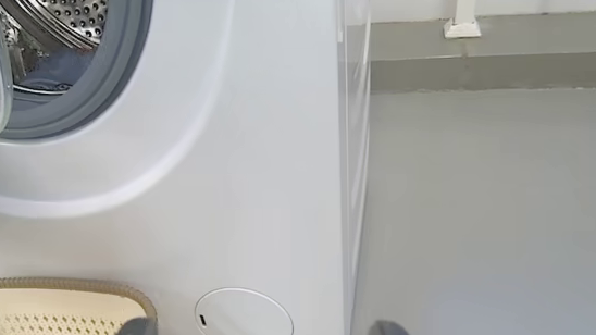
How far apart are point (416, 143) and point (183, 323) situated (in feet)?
1.844

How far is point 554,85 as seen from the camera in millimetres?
1078

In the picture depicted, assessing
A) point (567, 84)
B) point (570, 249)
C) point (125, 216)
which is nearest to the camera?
point (125, 216)

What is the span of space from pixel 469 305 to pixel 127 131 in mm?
424

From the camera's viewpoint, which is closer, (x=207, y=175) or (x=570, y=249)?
(x=207, y=175)

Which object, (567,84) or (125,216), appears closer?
(125,216)

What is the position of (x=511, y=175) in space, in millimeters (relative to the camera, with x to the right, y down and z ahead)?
(323, 16, 841)

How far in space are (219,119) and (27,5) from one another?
42.4cm

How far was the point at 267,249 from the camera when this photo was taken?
45.8 cm

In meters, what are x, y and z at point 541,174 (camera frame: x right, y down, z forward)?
(0.363, 0.015, 0.835)

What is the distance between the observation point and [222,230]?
45.4 cm

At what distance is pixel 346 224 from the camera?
1.540ft

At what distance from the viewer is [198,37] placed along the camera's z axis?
1.273ft

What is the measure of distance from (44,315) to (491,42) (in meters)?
0.940

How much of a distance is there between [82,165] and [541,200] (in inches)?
24.58

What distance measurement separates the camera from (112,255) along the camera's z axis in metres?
0.489

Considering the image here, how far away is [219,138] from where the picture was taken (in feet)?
1.340

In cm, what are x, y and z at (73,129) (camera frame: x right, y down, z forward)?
(-19.3, -3.2, 44.9)

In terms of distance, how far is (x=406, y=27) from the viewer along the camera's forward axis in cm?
117.0

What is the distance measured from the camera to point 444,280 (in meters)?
0.650

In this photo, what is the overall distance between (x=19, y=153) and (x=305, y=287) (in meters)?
0.287

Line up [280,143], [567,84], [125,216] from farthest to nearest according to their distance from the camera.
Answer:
[567,84], [125,216], [280,143]
